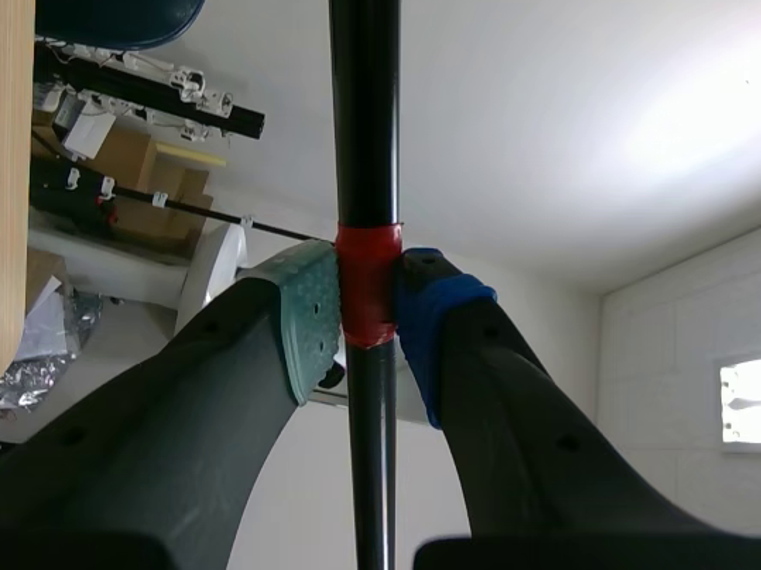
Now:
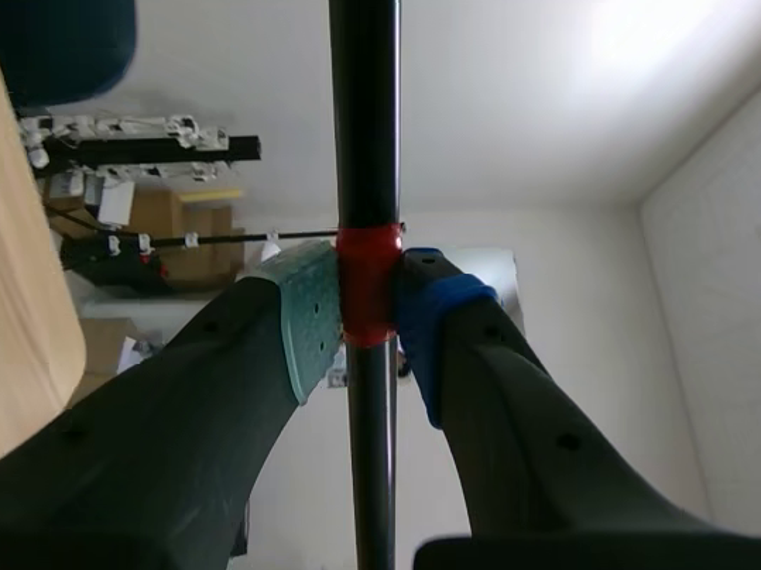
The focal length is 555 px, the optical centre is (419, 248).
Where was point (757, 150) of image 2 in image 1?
[737, 285]
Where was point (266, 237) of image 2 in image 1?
[239, 221]
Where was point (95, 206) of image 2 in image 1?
[64, 129]
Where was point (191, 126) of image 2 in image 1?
[199, 82]
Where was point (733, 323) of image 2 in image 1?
[664, 442]
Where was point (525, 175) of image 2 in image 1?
[511, 236]
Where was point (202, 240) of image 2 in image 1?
[170, 203]
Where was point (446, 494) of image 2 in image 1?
[335, 531]
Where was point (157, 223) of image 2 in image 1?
[125, 168]
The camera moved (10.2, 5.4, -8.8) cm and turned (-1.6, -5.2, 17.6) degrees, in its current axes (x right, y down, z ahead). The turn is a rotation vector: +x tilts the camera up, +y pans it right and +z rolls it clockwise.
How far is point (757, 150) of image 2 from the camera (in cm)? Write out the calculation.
Same point in image 1: (737, 285)
Lens distortion: small
Without the rotation = (737, 285) rotated by (1.6, 5.2, -17.6) degrees = (801, 160)
Parallax in x = 801 - 757 = 44 px
Pixels from centre = 801 - 419 = 382 px
Depth = (focal length * move right - pixels from centre * move ahead) / parallax = (555 * 10.2 - 382 * (-8.8)) / 44 = (5661 - (-3361.6)) / 44 = 9022.6 / 44 = 205.1 cm
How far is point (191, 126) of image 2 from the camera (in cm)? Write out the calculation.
Same point in image 1: (199, 82)
Lens distortion: small
Without the rotation = (199, 82) rotated by (1.6, 5.2, -17.6) degrees = (213, 136)
Parallax in x = 213 - 191 = 22 px
Pixels from centre = 213 - 419 = -206 px
Depth = (focal length * move right - pixels from centre * move ahead) / parallax = (555 * 10.2 - (-206) * (-8.8)) / 22 = (5661 - 1812.8) / 22 = 3848.2 / 22 = 174.9 cm
